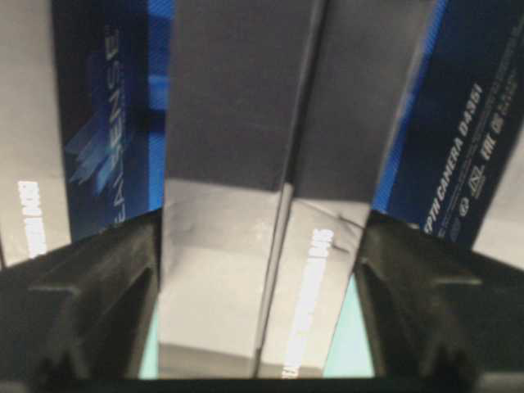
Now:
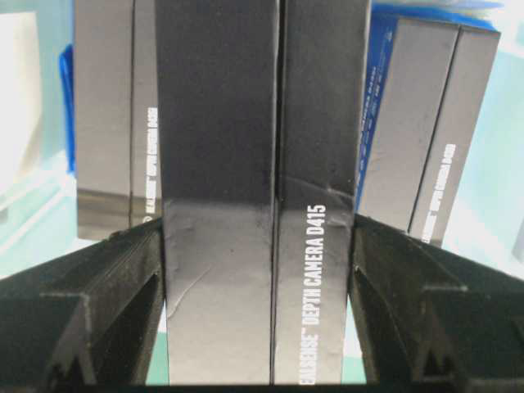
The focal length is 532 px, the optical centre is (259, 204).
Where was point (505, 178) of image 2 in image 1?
out of view
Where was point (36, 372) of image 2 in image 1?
on the gripper
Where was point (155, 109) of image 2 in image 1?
[31, 184]
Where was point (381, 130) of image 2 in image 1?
[491, 235]
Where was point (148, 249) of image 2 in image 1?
on the gripper
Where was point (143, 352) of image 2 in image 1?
on the gripper
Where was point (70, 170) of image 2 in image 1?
out of view
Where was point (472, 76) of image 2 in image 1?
out of view
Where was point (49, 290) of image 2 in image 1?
on the gripper
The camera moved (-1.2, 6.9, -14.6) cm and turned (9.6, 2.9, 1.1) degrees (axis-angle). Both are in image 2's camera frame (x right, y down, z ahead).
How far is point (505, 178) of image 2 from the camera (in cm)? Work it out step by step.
Match in image 1: out of view, so can't triangulate
Depth ≈ 40.8 cm
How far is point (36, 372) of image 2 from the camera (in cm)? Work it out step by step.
Match in image 1: it moves with the camera, so can't triangulate
Depth ≈ 7.4 cm
